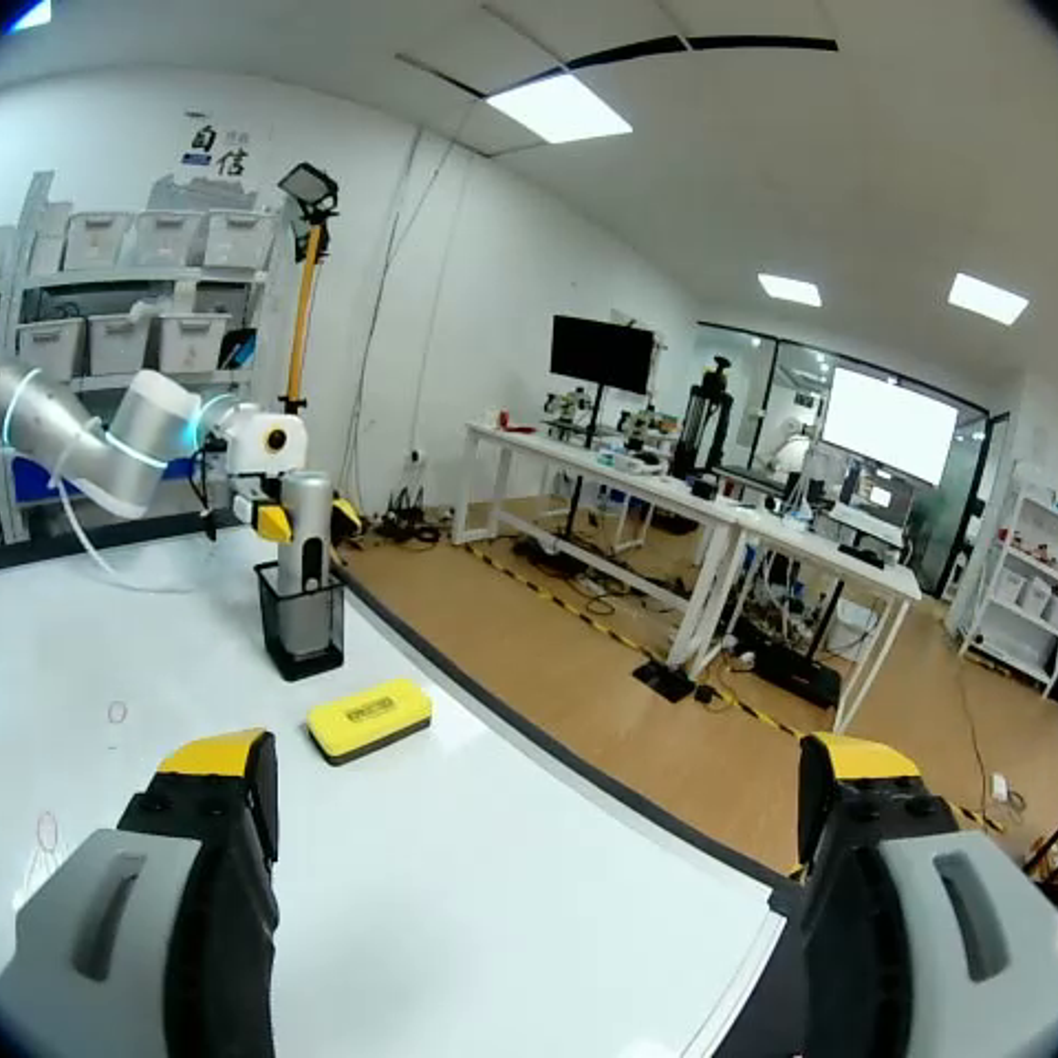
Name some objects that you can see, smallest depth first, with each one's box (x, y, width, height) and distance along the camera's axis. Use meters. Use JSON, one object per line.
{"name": "yellow whiteboard eraser", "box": [306, 679, 126, 86], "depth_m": 0.330}
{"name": "black mesh pen holder", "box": [253, 562, 91, 119], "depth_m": 0.396}
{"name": "white storage bin", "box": [203, 209, 70, 60], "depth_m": 1.175}
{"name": "white storage bin", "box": [159, 313, 70, 60], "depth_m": 1.219}
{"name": "large white screen", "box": [822, 368, 135, 117], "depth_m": 1.458}
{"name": "white desk", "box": [452, 423, 284, 245], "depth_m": 1.674}
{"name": "black monitor", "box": [549, 315, 106, 80], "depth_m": 2.374}

